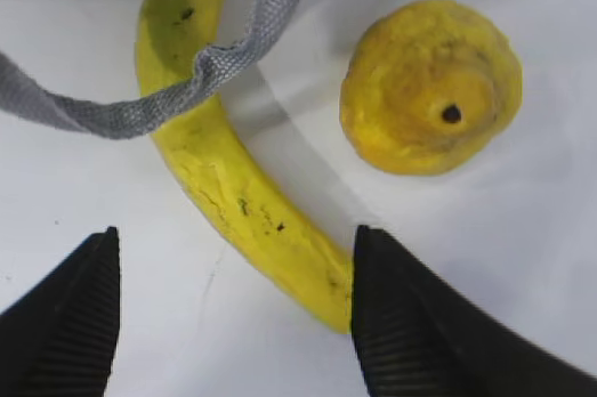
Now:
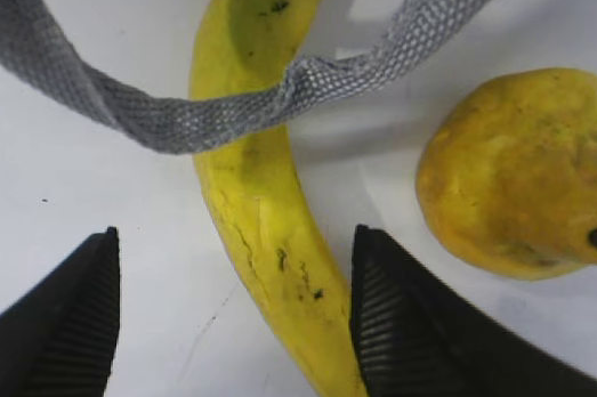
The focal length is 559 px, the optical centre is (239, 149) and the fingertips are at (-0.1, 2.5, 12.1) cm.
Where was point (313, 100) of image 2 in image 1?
[221, 78]
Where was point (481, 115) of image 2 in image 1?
[365, 55]
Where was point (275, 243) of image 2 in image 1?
[235, 195]
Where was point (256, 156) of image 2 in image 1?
[200, 131]
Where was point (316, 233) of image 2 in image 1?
[268, 180]
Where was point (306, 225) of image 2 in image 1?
[257, 175]
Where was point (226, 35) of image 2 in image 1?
[152, 48]
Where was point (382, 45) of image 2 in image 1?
[250, 24]
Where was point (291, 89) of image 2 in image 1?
[201, 73]
